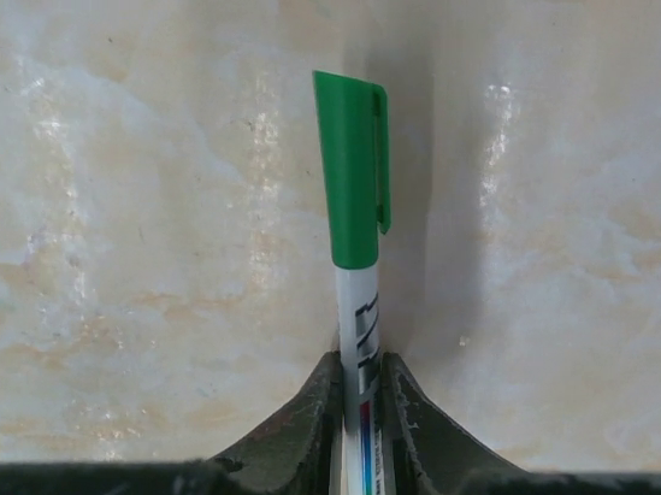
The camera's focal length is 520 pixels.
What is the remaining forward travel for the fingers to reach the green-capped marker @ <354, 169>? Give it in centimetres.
Roughly 1.2 cm ahead of the tips.
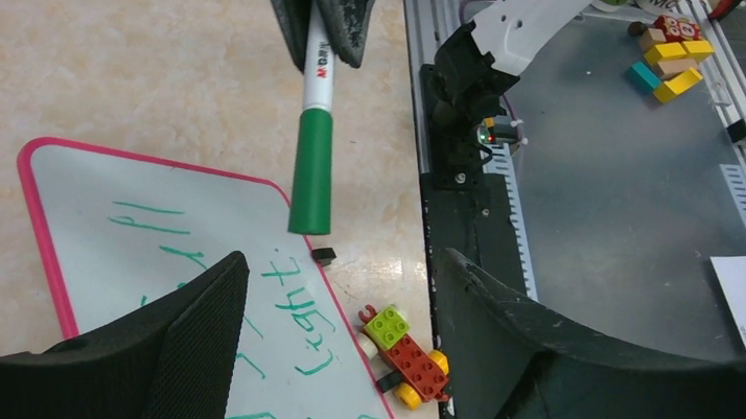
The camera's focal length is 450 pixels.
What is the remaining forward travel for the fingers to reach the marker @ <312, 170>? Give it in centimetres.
Roughly 1.4 cm ahead of the tips.
